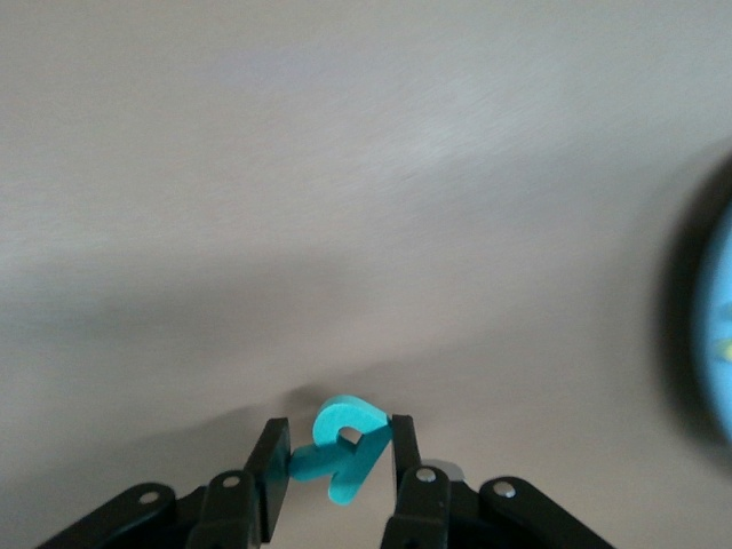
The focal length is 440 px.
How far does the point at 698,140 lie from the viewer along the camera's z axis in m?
0.206

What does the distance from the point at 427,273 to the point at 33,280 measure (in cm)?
15.4

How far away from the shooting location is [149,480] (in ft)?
0.591

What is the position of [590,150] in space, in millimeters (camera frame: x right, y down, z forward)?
(100, -57, 198)

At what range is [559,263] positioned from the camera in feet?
0.658

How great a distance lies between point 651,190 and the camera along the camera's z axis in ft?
0.671

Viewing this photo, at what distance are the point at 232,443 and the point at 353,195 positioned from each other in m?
0.115

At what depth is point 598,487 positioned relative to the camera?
0.710ft

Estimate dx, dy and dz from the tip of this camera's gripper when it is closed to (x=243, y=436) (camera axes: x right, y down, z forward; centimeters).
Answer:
(-4.2, 0.7, 2.1)

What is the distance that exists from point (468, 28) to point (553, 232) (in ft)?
0.311

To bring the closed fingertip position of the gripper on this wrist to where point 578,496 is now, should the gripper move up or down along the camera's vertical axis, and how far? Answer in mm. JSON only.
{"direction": "down", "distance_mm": 49}

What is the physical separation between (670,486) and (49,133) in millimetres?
321

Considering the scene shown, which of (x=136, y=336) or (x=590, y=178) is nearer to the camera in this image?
(x=136, y=336)

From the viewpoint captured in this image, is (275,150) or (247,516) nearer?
(247,516)

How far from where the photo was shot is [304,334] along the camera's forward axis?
0.185 metres

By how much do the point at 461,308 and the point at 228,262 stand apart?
3.96 inches

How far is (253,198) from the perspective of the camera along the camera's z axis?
0.176 metres

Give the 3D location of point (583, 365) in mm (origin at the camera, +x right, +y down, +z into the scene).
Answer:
(102, 42, 208)

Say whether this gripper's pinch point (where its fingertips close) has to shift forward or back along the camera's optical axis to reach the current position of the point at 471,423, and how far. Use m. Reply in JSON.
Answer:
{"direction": "forward", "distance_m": 0.038}

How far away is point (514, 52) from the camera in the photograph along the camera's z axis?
18.7 cm

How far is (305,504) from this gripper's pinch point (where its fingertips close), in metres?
0.052

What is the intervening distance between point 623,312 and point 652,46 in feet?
0.399

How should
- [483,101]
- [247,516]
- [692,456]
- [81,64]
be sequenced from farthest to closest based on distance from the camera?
[692,456] → [483,101] → [81,64] → [247,516]

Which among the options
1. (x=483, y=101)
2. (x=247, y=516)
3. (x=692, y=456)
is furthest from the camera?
(x=692, y=456)

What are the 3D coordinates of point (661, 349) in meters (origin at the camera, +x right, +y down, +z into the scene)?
(0.143, 0.036, 0.214)

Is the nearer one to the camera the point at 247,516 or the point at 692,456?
the point at 247,516

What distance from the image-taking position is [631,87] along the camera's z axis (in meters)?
0.198
